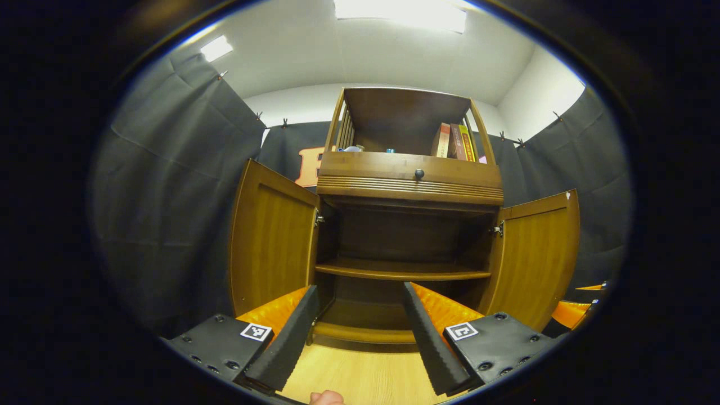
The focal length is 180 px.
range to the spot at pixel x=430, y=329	7 cm.
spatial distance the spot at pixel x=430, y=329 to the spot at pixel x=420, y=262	74 cm.
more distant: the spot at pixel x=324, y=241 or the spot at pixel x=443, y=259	The spot at pixel x=443, y=259.
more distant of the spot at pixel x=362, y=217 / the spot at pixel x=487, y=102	The spot at pixel x=487, y=102.
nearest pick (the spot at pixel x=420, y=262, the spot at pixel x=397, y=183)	The spot at pixel x=397, y=183.
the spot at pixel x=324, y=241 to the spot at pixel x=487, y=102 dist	282 cm.
